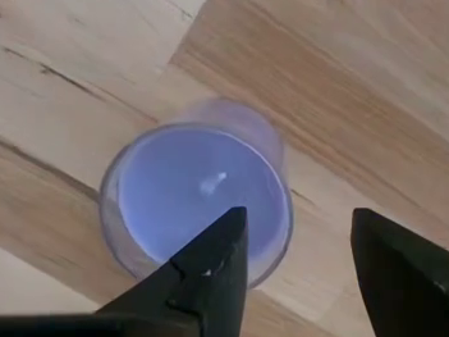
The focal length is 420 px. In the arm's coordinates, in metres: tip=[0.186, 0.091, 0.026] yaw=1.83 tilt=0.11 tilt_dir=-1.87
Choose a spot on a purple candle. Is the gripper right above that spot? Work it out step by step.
Purple candle: pixel (197, 209)
Spot straight below the gripper: (308, 170)
Offset right in the picture ≈ -0.033 m
Offset up in the picture ≈ -0.003 m
Picture right, in the arm's axes = (cos(yaw), sin(yaw)) = (cos(1.83), sin(1.83)) = (-0.256, 0.967)
Picture up, in the arm's axes = (-sin(yaw), cos(yaw)) = (-0.967, -0.256)
Move = offset right · picture right + offset up · picture up = -0.033 · (-0.256, 0.967) + (-0.003) · (-0.967, -0.256) = (0.011, -0.031) m
Target = tip + move = (0.186, 0.091) + (0.011, -0.031) = (0.197, 0.060) m
Distance to move = √(0.011² + (-0.031)²) = 0.033 m
Lined up (within 0.02 m)? 0.033 ≥ 0.02, so no
